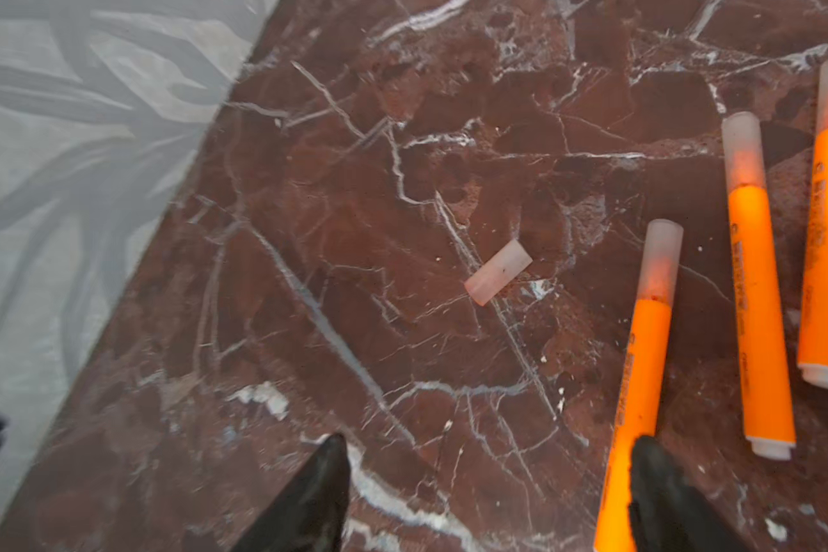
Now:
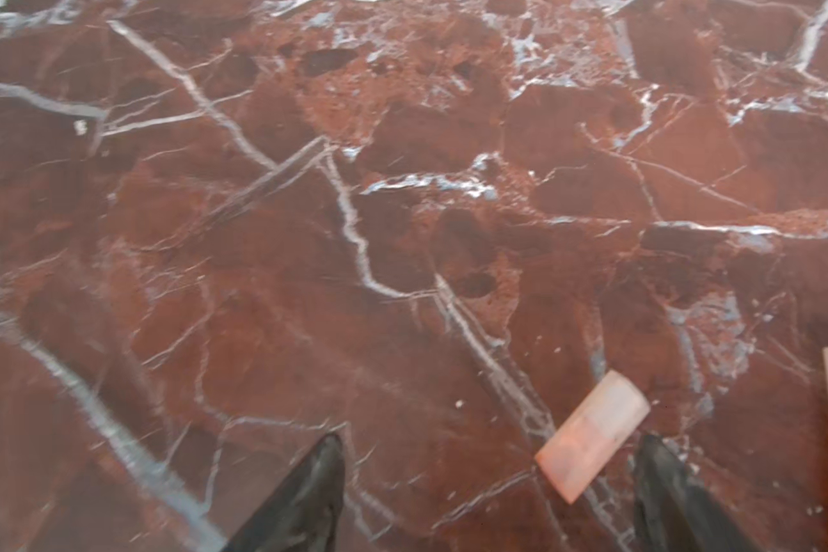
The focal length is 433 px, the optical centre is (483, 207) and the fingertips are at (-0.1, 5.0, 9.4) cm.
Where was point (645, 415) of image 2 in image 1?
[529, 263]
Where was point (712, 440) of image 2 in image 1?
[570, 280]
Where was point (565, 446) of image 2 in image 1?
[479, 277]
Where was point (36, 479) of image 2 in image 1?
[256, 289]
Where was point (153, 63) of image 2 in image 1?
[310, 83]
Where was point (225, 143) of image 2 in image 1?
[341, 125]
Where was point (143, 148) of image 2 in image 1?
[303, 131]
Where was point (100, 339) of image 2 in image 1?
[282, 228]
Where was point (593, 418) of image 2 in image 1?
[497, 263]
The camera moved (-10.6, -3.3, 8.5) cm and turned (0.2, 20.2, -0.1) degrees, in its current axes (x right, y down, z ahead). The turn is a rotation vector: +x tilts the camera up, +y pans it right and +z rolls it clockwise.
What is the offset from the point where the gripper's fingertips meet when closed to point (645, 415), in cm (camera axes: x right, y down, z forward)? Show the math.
Same point in image 1: (529, 263)
Lens distortion: small
Without the rotation = (529, 263) rotated by (-0.2, -20.2, 0.1) degrees = (374, 266)
Parallax in x = 374 - 645 = -271 px
Pixels from centre = 374 - 483 = -109 px
Depth = (focal length * move right - pixels from centre * move ahead) / parallax = (433 * (-10.6) - (-109) * 8.5) / (-271) = (-4589.8 - (-926.5)) / (-271) = -3663.3 / (-271) = 13.5 cm
Right of the camera ~ 5.1 cm
Down from the camera ~ 6.1 cm
From the fingertips = (right, down, depth) - fingertips = (5.1, 6.1, 13.5) - (-0.1, 5.0, 9.4) = (5.2, 1.1, 4.1) cm
Between the fingers? no
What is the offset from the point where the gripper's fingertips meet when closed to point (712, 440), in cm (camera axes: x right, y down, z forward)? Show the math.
Same point in image 1: (570, 280)
Lens distortion: small
Without the rotation = (570, 280) rotated by (-0.2, -20.2, 0.1) degrees = (416, 281)
Parallax in x = 416 - 712 = -296 px
Pixels from centre = 416 - 483 = -67 px
Depth = (focal length * move right - pixels from centre * move ahead) / parallax = (433 * (-10.6) - (-67) * 8.5) / (-296) = (-4589.8 - (-569.5)) / (-296) = -4020.3 / (-296) = 13.6 cm
Right of the camera ~ 7.2 cm
Down from the camera ~ 6.9 cm
From the fingertips = (right, down, depth) - fingertips = (7.2, 6.9, 13.6) - (-0.1, 5.0, 9.4) = (7.3, 1.9, 4.2) cm
Between the fingers? no
